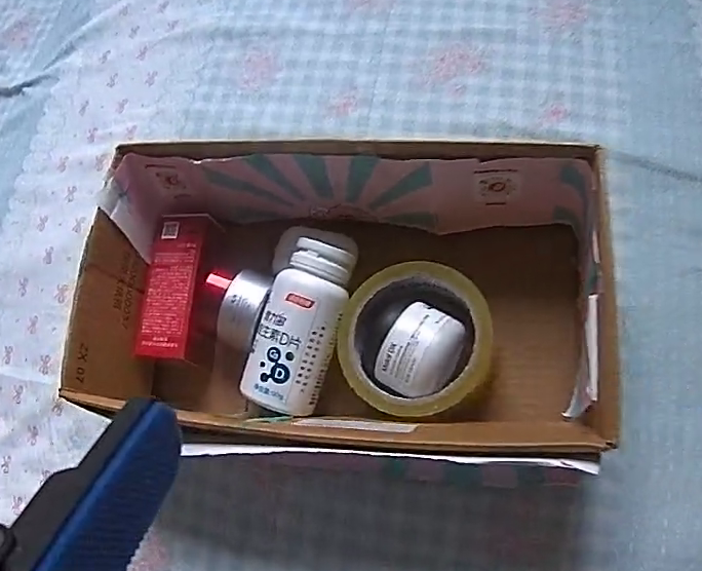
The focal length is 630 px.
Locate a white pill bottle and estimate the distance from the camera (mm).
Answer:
(297, 321), 376 mm

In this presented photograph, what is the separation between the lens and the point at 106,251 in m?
0.398

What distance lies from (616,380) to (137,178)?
332 mm

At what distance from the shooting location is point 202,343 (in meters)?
0.425

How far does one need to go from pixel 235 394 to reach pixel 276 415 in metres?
0.057

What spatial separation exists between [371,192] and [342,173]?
26 millimetres

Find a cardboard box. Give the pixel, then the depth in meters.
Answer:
[543, 434], 0.302 meters

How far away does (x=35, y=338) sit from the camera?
0.486 meters

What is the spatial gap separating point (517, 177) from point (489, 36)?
18.1cm

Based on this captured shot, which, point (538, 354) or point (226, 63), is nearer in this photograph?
point (538, 354)

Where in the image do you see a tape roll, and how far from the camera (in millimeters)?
[357, 343], 384 millimeters

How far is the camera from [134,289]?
42.3 cm

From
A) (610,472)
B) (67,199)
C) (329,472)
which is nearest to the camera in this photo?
(610,472)

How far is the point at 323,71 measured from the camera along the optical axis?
500 mm

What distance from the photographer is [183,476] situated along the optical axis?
1.372ft

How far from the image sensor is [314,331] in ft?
1.242

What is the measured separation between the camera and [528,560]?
35.1 cm

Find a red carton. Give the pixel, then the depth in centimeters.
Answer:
[173,291], 42.0 centimeters

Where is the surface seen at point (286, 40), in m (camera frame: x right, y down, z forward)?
(-0.060, -0.212, 0.522)

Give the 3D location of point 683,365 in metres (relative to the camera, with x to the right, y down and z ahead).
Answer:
(0.213, 0.056, 0.366)

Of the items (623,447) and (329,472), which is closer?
(623,447)
